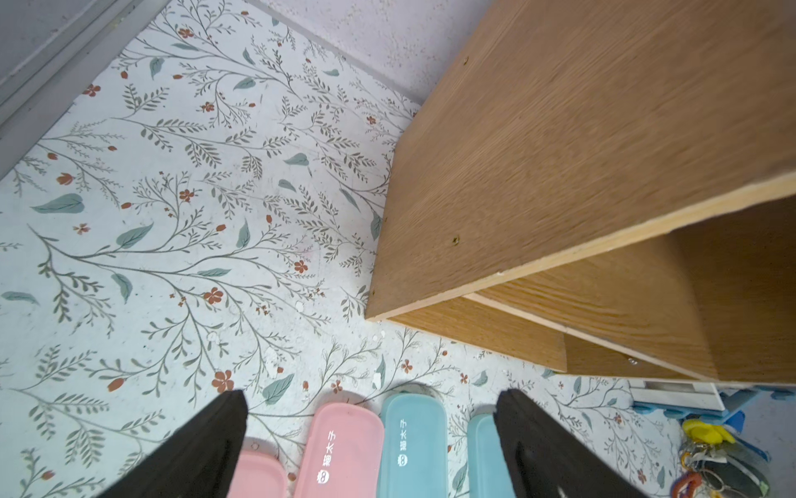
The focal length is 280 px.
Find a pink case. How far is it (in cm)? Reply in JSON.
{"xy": [341, 460], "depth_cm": 25.5}
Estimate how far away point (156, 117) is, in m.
0.305
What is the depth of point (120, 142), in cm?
28.3
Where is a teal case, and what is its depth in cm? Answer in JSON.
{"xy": [413, 474], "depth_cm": 27.3}
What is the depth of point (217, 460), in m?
0.078
